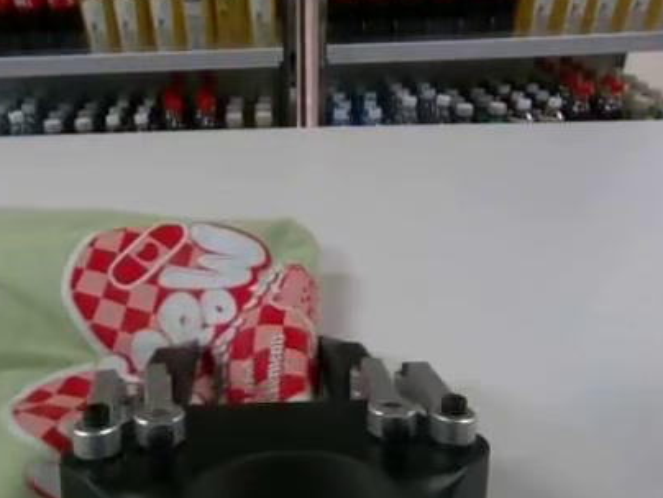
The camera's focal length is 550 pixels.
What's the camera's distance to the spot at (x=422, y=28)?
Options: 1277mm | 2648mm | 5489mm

1277mm

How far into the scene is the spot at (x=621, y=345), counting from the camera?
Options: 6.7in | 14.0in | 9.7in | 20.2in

9.7in

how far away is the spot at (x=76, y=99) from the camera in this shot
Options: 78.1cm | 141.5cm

141.5cm

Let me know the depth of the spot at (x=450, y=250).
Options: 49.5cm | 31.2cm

31.2cm

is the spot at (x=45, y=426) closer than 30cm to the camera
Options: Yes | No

Yes

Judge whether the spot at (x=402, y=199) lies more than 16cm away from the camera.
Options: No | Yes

Yes

